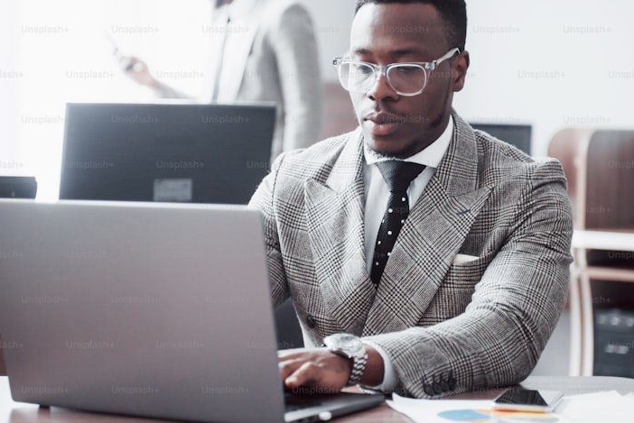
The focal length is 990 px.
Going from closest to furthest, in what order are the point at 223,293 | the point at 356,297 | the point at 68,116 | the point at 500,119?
1. the point at 223,293
2. the point at 356,297
3. the point at 68,116
4. the point at 500,119

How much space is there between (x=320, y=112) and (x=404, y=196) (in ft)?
5.58

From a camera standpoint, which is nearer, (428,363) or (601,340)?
(428,363)

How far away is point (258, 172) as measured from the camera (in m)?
2.26

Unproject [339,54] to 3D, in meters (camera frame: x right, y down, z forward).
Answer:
(0.12, -0.83, 5.24)

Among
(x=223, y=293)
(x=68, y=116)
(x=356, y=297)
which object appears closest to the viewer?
(x=223, y=293)

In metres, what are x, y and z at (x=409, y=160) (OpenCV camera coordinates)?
(0.15, -0.08, 1.65)

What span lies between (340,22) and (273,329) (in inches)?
176

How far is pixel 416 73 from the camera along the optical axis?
1.61 m

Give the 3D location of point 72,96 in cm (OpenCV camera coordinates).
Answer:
(-106, -50, 429)

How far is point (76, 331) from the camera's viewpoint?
1128 mm

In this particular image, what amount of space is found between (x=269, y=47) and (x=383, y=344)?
221 cm

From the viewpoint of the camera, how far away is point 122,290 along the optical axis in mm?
1080

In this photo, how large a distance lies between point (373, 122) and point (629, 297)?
281 cm

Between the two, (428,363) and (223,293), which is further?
(428,363)

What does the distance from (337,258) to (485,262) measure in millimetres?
239

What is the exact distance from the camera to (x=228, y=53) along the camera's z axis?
3452mm

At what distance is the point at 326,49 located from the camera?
5.30m

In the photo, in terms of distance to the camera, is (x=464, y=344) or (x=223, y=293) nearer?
(x=223, y=293)

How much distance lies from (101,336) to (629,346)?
10.3 feet

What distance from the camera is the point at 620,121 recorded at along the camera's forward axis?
4.28 meters

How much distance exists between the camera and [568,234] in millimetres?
1561

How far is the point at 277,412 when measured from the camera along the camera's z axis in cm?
106
